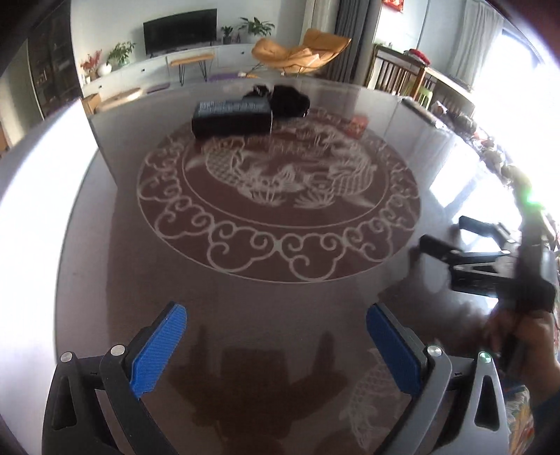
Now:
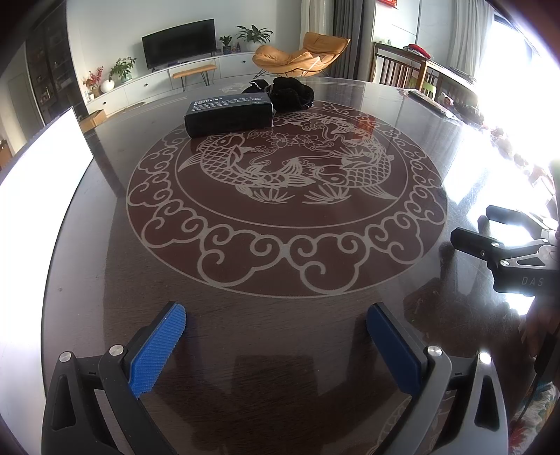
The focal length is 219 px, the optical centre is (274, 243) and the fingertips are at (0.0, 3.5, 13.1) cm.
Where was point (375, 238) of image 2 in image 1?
[351, 239]
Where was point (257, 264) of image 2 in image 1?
[255, 255]
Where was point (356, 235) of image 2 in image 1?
[336, 235]
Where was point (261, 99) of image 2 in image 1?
[262, 107]
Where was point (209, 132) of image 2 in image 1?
[212, 134]
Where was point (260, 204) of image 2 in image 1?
[258, 205]
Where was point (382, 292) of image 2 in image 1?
[354, 282]
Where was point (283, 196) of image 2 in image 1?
[277, 200]
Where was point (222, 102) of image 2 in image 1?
[226, 108]
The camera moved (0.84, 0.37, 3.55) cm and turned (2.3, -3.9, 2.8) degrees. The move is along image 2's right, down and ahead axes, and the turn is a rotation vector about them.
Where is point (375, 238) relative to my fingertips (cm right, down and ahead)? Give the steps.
Same point in image 1: (351, 239)
Lens distortion: small
Corrected for the turn = (351, 239) rotated by (-2.3, 3.9, -2.8) degrees = (368, 244)
Disparity in x = 368 - 375 = -7 px, too small to triangulate
Depth by eye ~ 15.0 cm
Right of the camera ~ 7.5 cm
Down from the camera ~ -0.3 cm
Offset = (right, down, depth) - fingertips = (7.5, -0.3, 15.0) - (0.0, 3.5, 13.1) = (7.5, -3.8, 1.9) cm
Would the fingertips close on that exact spot? no
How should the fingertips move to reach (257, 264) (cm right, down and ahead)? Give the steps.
Same point in image 1: (255, 255)
Lens distortion: too large to triangulate
Depth by eye ~ 13.8 cm
Right of the camera = (x - centre x) * depth / focal length = (257 - 274) * 13.8 / 219 = -1.1 cm
Down from the camera = (y - centre y) * depth / focal length = (264 - 243) * 13.8 / 219 = 1.3 cm
Offset = (right, down, depth) - fingertips = (-1.1, 1.3, 13.8) - (0.0, 3.5, 13.1) = (-1.1, -2.2, 0.7) cm
Would the fingertips close on that exact spot? no
